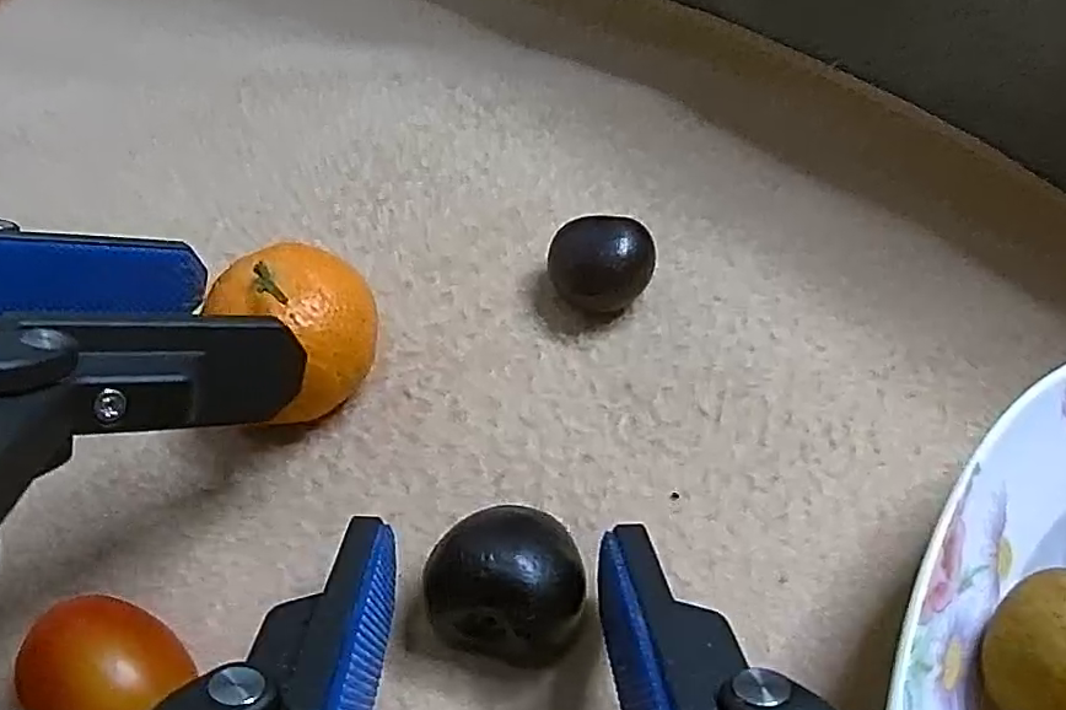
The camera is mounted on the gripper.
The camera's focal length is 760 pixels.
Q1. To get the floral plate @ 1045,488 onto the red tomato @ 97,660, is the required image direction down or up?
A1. Down.

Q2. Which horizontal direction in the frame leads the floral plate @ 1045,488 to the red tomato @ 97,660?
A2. Left.

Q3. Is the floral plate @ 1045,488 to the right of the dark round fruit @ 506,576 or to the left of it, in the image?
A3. Right.

